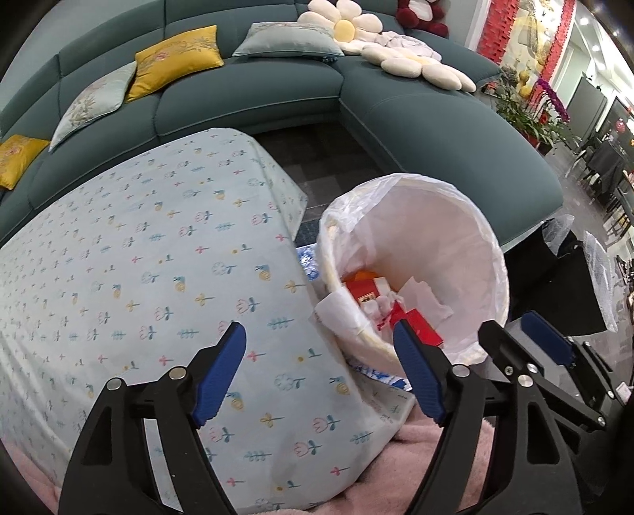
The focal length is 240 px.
The spot at pixel (512, 262) is farther from the camera than the spot at pixel (299, 420) by 55.8 centimetres.
From the spot at pixel (181, 169) to the spot at pixel (398, 271) it is 41.8 centimetres.
From the lens, the spot at pixel (276, 424) is about 17.8 centimetres away.
